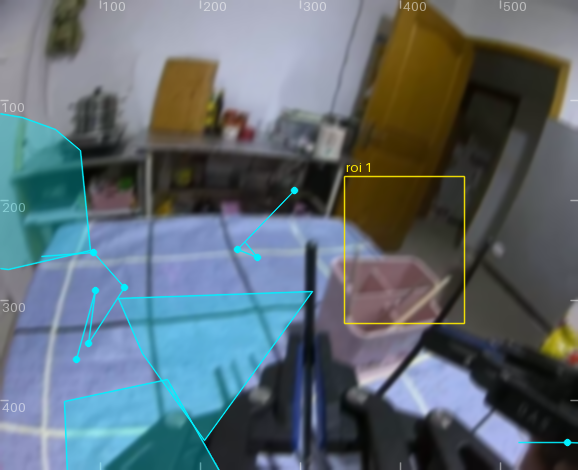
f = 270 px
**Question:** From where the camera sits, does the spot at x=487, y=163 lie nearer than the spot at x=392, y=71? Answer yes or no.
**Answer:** no

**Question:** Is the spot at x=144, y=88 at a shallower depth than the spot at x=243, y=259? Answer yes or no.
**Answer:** no

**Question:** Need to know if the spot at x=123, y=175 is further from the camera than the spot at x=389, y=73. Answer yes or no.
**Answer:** no

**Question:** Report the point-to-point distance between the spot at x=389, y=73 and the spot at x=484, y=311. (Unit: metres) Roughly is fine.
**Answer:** 1.4

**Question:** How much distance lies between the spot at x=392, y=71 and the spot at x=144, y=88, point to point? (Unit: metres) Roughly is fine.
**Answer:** 1.4

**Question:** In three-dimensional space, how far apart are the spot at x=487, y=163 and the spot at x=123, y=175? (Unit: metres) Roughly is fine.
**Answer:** 4.1

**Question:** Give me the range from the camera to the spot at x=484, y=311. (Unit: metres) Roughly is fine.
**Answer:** 1.0

